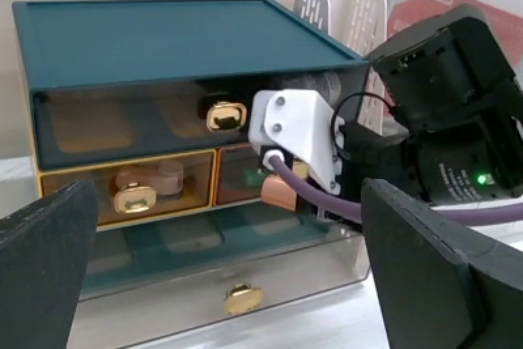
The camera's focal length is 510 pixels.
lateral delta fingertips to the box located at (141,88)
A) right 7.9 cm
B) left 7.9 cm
B
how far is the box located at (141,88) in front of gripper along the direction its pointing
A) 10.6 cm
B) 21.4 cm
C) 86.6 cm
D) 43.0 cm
B
